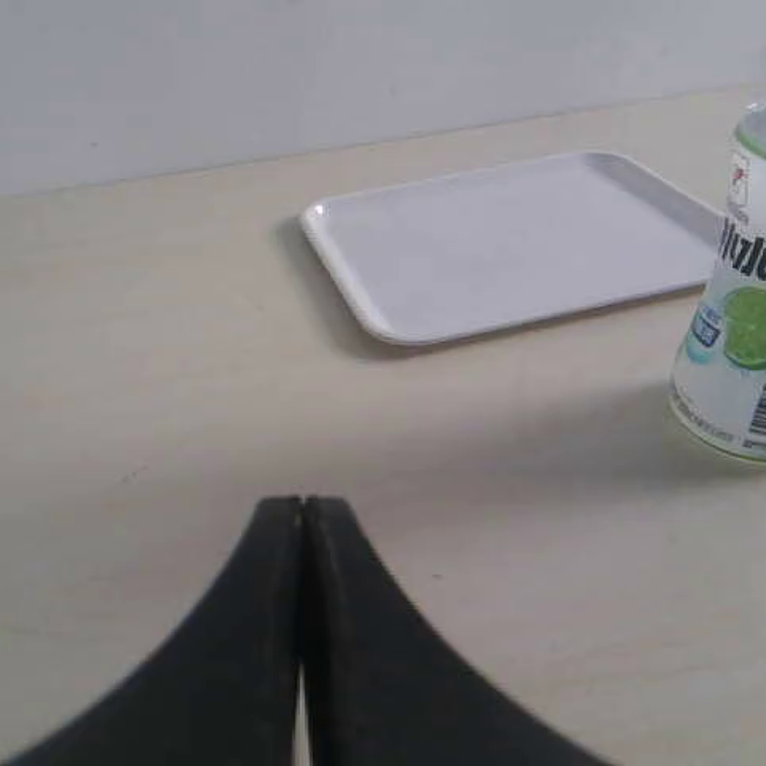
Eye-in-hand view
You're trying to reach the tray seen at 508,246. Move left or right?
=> right
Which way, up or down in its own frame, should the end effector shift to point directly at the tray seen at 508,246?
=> down
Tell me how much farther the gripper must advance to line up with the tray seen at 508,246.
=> 41.9 cm
